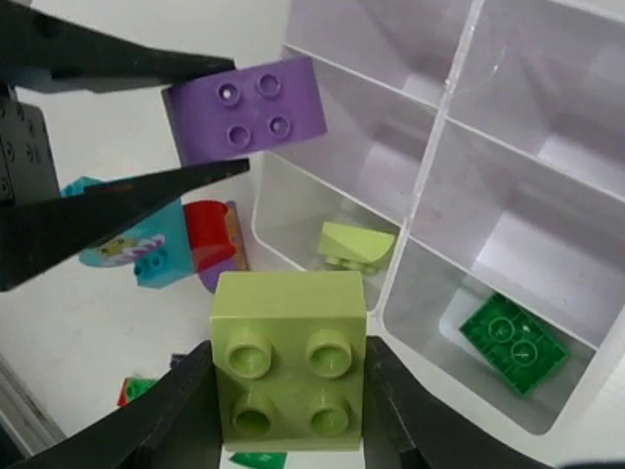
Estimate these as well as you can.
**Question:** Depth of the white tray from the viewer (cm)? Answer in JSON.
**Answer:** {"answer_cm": 31.8}

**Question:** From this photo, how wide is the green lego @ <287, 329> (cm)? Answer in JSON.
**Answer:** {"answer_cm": 3.1}

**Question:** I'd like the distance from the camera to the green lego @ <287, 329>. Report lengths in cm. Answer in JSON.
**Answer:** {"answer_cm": 12.7}

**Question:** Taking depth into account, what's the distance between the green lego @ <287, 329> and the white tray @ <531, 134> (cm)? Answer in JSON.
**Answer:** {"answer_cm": 23.9}

